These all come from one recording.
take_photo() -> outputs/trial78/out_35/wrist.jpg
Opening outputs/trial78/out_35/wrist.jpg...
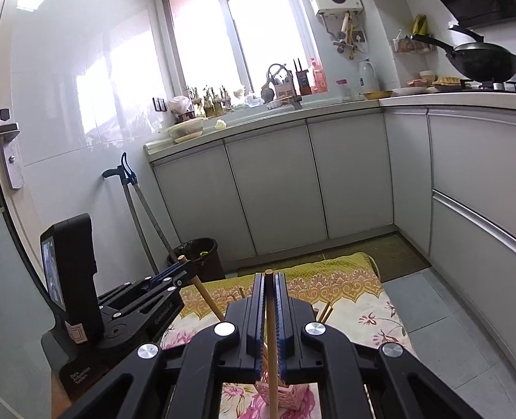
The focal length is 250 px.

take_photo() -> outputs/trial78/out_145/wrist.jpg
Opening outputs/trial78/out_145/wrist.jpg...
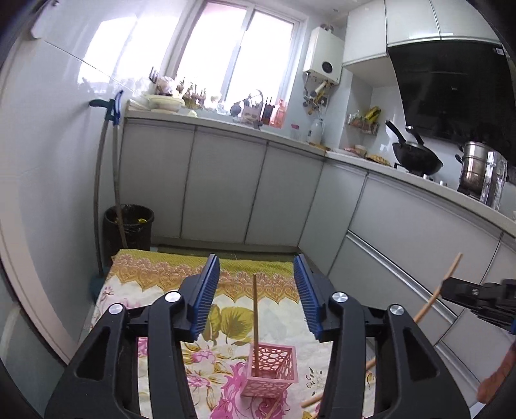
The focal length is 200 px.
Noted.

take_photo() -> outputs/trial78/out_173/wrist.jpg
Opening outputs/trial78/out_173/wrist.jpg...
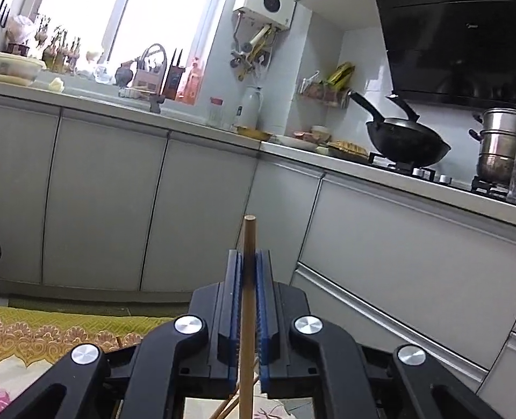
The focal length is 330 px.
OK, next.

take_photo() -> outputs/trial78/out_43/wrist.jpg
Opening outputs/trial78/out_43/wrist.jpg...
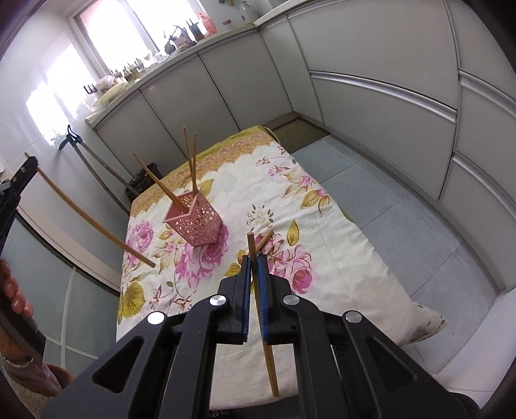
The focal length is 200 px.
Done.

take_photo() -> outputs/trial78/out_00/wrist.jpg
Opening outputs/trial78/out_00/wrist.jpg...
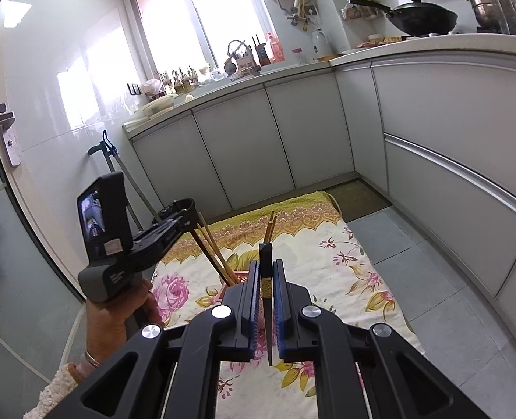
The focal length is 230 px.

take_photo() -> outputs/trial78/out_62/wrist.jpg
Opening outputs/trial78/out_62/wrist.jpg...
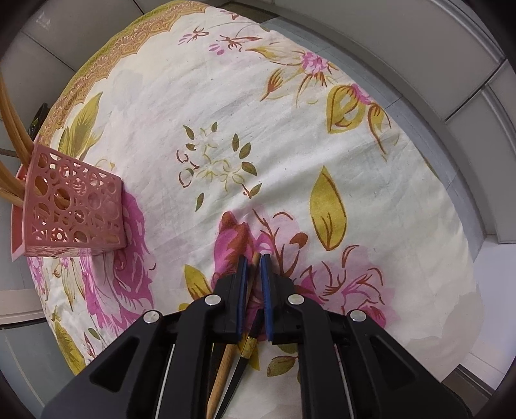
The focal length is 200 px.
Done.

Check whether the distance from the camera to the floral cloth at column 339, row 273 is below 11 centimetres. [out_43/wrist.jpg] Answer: No.
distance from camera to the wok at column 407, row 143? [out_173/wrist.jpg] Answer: 102.8 centimetres.
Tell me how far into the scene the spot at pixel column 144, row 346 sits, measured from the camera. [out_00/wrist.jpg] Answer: 5.6 centimetres.
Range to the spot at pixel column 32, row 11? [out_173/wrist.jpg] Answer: 117.3 centimetres.
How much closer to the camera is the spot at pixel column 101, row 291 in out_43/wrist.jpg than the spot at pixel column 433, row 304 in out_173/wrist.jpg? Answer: 25.4 centimetres.
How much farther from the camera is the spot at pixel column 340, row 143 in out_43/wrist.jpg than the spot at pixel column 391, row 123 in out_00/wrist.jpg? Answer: 21.7 centimetres.
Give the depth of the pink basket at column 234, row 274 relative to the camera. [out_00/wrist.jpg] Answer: 42.5 centimetres.
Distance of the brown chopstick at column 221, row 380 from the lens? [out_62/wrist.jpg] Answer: 11.4 centimetres.
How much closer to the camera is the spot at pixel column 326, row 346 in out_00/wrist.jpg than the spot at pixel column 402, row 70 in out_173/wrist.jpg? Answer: 121.2 centimetres.
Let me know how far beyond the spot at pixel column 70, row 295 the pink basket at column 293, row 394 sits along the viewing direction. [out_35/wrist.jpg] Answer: 20.2 centimetres.
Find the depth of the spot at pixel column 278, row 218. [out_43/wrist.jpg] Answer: 38.7 centimetres.
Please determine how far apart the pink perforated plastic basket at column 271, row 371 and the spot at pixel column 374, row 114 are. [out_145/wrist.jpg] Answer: 178.9 centimetres.
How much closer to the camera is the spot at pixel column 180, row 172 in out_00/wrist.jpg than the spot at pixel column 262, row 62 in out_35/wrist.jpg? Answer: 36.2 centimetres.
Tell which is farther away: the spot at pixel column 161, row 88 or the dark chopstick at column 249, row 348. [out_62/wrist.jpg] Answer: The spot at pixel column 161, row 88.
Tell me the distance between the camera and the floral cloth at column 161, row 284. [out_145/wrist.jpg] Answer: 44.6 centimetres.
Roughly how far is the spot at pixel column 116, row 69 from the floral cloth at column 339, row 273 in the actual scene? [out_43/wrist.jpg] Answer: 201.7 centimetres.
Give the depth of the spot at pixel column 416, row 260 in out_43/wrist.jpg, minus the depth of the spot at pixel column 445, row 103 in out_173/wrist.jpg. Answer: -72.5 centimetres.
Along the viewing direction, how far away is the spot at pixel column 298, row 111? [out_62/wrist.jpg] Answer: 13.2 centimetres.
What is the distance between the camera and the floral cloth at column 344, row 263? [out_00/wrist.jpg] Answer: 47.6 centimetres.
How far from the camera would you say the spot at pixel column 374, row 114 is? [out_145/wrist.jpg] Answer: 131.9 centimetres.
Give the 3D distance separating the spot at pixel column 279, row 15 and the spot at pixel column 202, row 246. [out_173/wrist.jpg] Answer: 132.1 centimetres.
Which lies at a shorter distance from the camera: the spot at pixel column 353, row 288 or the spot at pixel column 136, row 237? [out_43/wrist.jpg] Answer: The spot at pixel column 353, row 288.
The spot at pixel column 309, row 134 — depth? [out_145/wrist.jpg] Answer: 160.5 centimetres.
